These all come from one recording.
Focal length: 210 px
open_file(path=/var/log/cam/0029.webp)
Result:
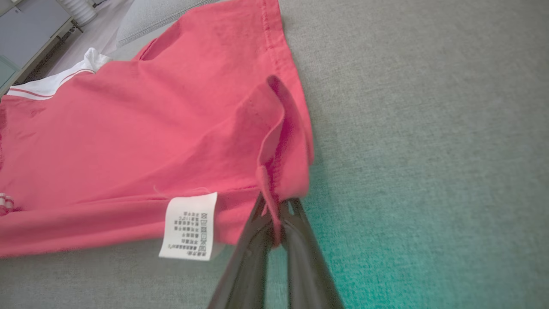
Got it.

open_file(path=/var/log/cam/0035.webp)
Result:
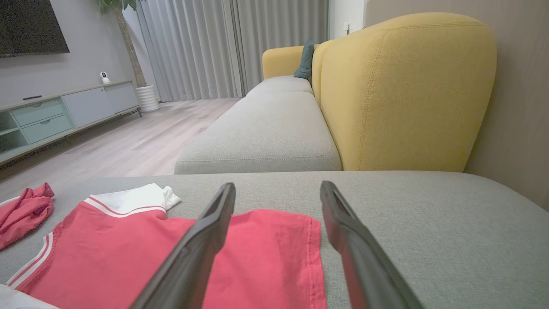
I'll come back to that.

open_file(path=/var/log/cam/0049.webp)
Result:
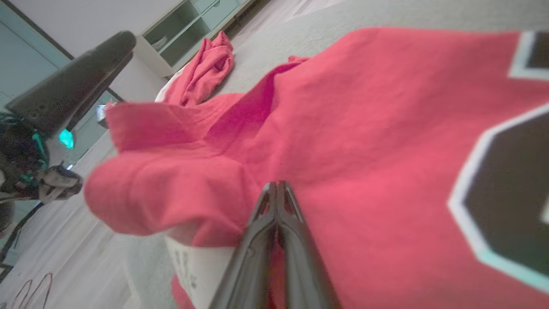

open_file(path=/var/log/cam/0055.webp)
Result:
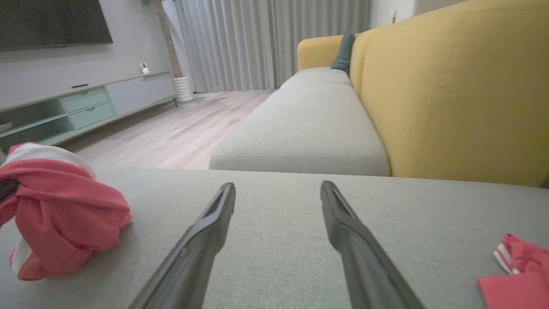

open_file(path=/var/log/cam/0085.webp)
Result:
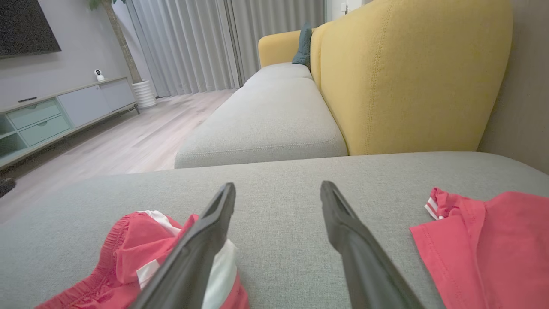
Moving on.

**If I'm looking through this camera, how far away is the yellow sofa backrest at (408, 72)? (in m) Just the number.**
0.446

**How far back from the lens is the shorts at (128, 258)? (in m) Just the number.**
0.209

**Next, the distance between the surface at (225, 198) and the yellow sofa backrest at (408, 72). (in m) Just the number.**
0.519

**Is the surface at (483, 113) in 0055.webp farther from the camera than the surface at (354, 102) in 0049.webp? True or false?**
True.

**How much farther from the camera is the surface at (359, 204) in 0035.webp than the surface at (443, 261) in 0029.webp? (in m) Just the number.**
0.262

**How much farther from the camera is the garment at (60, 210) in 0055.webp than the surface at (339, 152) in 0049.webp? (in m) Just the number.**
0.153

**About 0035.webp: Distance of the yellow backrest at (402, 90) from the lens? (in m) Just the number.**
0.476

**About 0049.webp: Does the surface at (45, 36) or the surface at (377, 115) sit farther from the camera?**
surface at (45, 36)

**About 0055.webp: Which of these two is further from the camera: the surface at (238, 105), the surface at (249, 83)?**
surface at (249, 83)

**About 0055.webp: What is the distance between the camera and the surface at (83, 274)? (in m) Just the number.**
0.276

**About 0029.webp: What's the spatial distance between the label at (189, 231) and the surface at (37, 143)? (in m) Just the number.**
0.262

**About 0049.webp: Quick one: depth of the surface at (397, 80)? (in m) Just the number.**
0.080

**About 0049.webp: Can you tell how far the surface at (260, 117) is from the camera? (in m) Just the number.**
0.130

